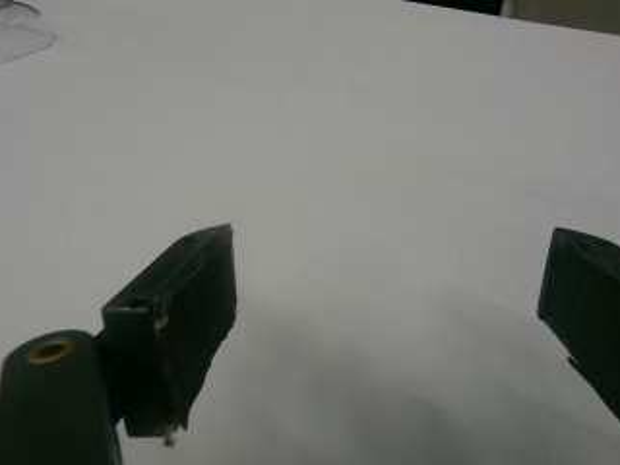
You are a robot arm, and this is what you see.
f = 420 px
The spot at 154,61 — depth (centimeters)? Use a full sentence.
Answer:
Along the camera's viewing axis, the spot at 154,61 is 31.5 centimeters out.
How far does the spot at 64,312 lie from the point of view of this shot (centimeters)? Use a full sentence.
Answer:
The spot at 64,312 sits 16.1 centimeters from the camera.
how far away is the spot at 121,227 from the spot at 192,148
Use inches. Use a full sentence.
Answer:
The direct distance between the spot at 192,148 and the spot at 121,227 works out to 2.5 inches.
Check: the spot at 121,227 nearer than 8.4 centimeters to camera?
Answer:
Nope.
